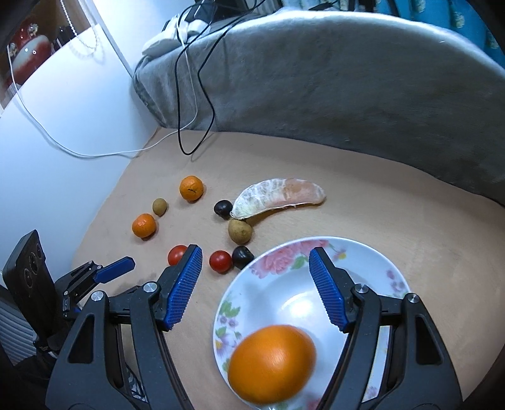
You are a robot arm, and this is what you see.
<question>Guess the length of the peeled pomelo segment. In centimeters, please. Reply in plain English.</question>
<answer>close to 10 centimeters</answer>
<question>Can the hand, opened 9 centimeters, get around the peeled pomelo segment? Write 1 for yes and 0 for no.</question>
<answer>1</answer>
<question>Guess how far the flowered plate is from the lens. In centimeters, please. Reply in plain English.</question>
<answer>It's about 17 centimeters away.</answer>
<question>The flowered plate at x=274, y=291 and the peeled pomelo segment at x=276, y=192: distance (centimeters)? Reply in plain English.</question>
<answer>Straight line: 11 centimeters.</answer>
<question>Quick one: depth of the peeled pomelo segment (centimeters)? Reply in plain English.</question>
<answer>Close to 23 centimeters.</answer>
